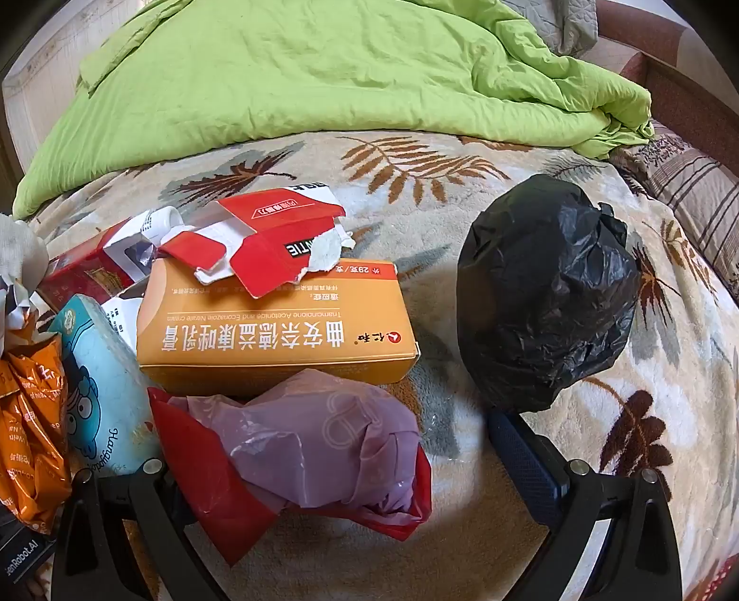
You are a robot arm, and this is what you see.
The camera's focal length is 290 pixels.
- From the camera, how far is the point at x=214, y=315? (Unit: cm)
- Approximately 9.2 cm
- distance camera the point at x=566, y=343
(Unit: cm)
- Approximately 6.6 cm
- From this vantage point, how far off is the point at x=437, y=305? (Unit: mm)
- Approximately 129 mm
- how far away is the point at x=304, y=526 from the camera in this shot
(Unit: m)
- Approximately 0.071 m
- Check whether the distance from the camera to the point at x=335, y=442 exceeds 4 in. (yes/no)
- No
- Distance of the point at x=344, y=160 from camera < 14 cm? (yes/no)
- No
